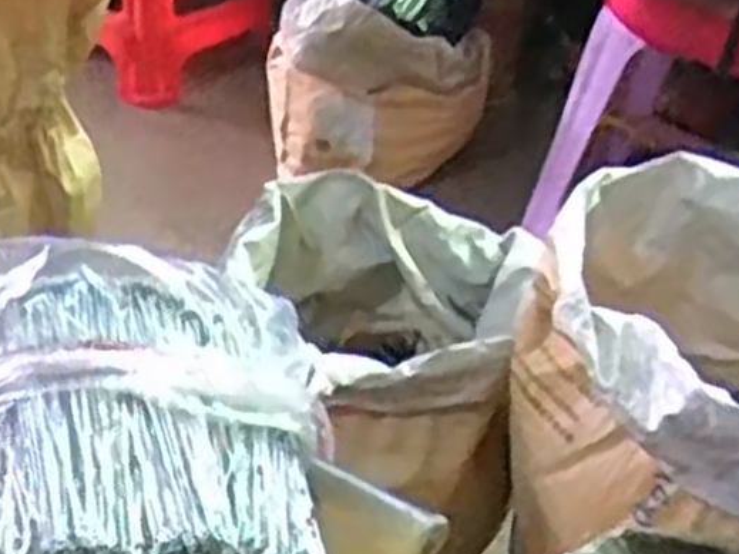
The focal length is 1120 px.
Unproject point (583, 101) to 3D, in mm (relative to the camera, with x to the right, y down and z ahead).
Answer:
(309, -253, 1687)

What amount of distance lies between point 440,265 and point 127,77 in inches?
39.60

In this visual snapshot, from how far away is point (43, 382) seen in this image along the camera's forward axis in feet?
1.630

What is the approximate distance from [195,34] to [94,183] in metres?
0.942

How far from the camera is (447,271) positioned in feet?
3.877

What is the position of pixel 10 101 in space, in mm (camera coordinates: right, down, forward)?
(-363, -178, 1121)

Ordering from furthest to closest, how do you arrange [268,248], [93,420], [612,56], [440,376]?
[612,56] → [268,248] → [440,376] → [93,420]

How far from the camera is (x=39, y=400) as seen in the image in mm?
489

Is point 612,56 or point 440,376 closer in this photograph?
point 440,376

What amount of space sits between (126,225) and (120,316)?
1359 mm

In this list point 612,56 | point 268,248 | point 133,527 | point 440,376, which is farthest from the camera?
point 612,56

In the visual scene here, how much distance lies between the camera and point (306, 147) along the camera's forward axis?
6.119 ft

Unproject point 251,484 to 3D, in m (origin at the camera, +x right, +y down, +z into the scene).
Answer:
(-0.052, 0.092, 0.489)

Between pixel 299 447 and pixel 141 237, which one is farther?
pixel 141 237

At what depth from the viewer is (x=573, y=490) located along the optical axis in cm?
82.7

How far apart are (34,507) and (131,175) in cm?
147.4

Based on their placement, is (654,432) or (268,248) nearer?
(654,432)

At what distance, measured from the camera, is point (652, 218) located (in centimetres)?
100.1

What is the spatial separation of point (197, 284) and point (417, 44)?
118.2 centimetres

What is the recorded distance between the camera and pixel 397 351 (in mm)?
1303

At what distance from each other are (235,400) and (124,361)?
0.056 m

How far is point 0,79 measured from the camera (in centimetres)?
110.5

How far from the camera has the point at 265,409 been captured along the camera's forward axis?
532mm
